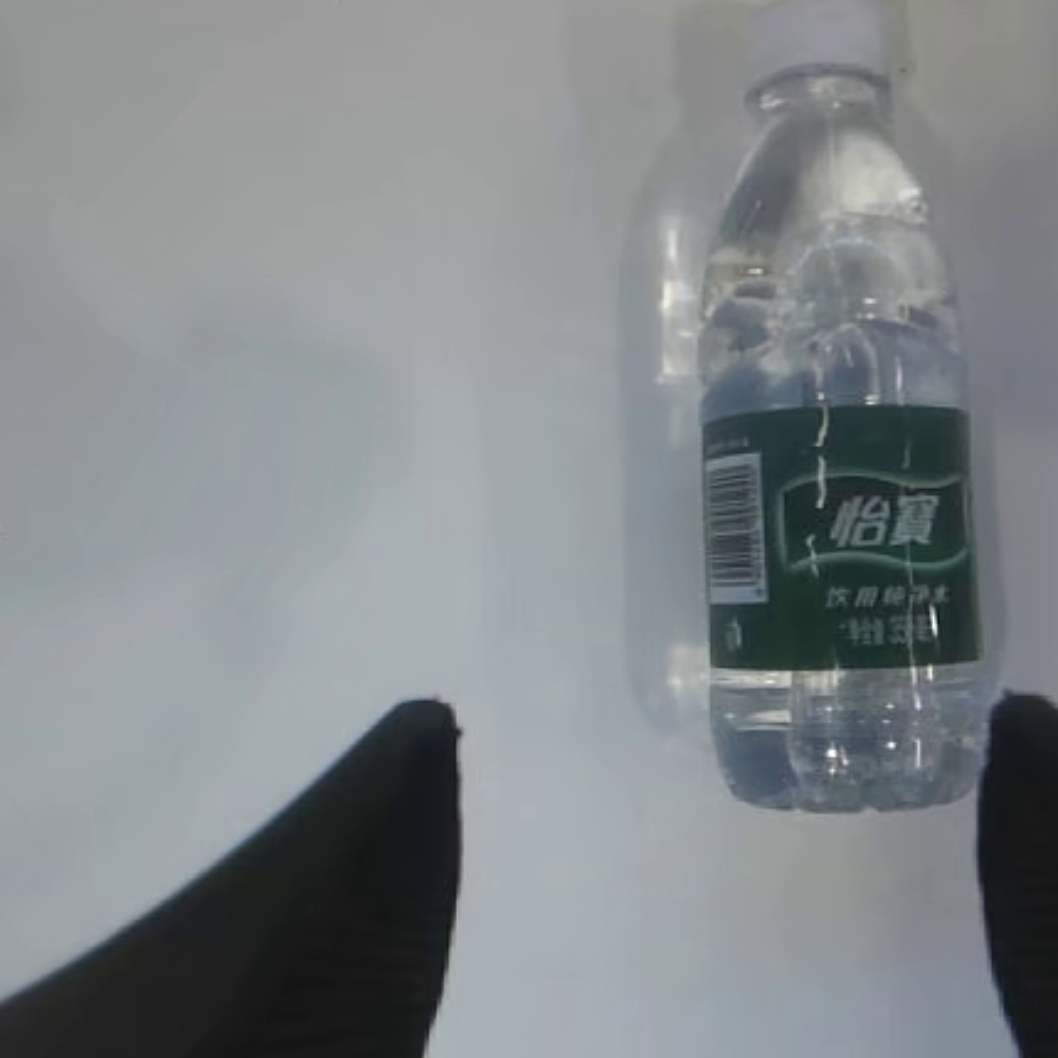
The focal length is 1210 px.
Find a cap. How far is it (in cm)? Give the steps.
Position in the image: (815, 30)
Endpoints: (747, 44), (885, 31)
Size in the image = √((885 - 747)² + (44 - 31)²) = 139 px
Physical size ≈ 3.1 cm
Depth = focal length × physical size / size in the image = 1210 × 3.1 / 139 = 27.0 cm
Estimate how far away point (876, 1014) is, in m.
0.293
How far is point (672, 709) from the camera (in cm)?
29.8
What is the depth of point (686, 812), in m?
0.296
